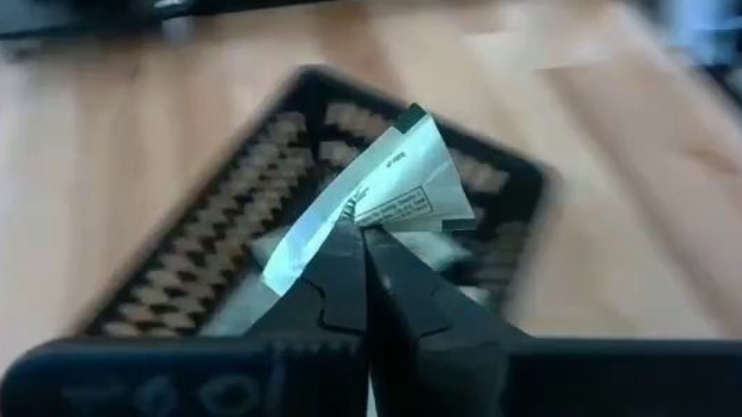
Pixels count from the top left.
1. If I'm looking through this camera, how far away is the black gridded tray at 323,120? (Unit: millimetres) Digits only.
200
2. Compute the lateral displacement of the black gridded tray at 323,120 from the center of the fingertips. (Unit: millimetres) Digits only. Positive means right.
-10
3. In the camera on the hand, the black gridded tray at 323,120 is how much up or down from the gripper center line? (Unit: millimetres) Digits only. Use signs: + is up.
+7
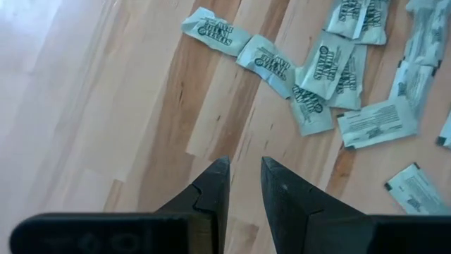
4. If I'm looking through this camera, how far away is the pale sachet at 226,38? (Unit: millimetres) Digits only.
217
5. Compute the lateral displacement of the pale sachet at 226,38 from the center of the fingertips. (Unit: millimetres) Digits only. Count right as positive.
-11
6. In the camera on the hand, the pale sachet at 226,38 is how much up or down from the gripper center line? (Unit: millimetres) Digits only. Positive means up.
+62
